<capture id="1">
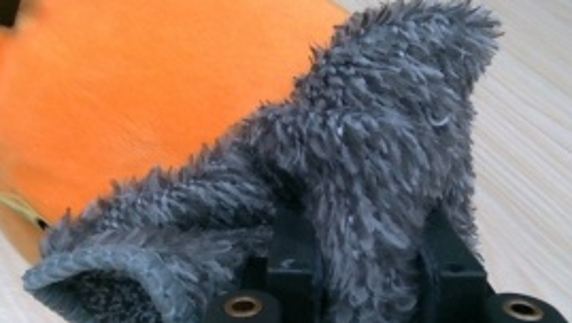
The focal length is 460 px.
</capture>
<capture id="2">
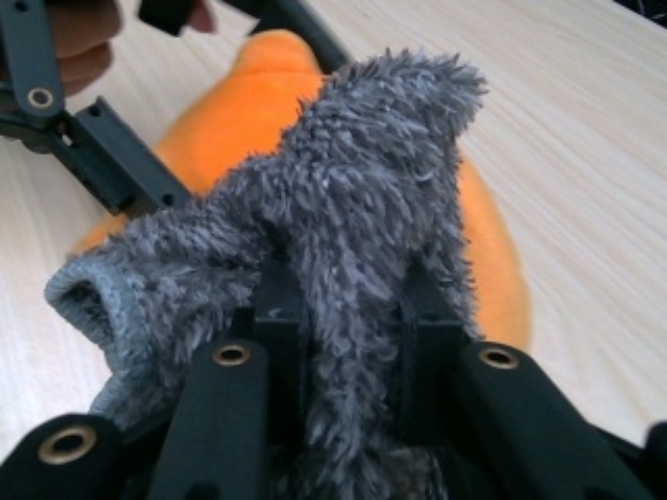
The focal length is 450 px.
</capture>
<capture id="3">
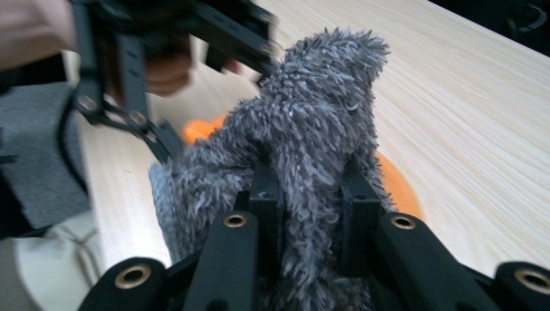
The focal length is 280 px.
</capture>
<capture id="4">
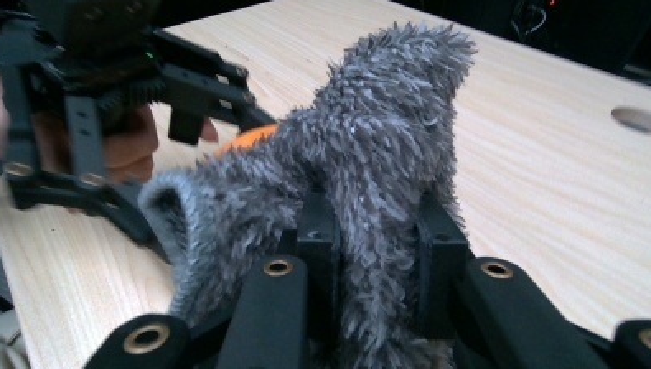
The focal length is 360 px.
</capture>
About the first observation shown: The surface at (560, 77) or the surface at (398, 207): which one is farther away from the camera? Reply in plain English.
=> The surface at (560, 77), it's more distant.
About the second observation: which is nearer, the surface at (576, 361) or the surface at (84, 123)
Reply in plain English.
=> It's the surface at (84, 123).
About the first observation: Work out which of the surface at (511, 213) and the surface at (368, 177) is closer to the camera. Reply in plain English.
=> Closer: the surface at (368, 177)
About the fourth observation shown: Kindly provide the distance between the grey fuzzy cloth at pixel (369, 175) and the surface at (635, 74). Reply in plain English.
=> About 2.443 metres, straight-line.
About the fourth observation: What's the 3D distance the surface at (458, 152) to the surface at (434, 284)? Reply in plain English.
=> About 0.276 metres, straight-line.
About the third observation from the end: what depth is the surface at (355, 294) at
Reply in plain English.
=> It's roughly 0.077 metres from the lens.
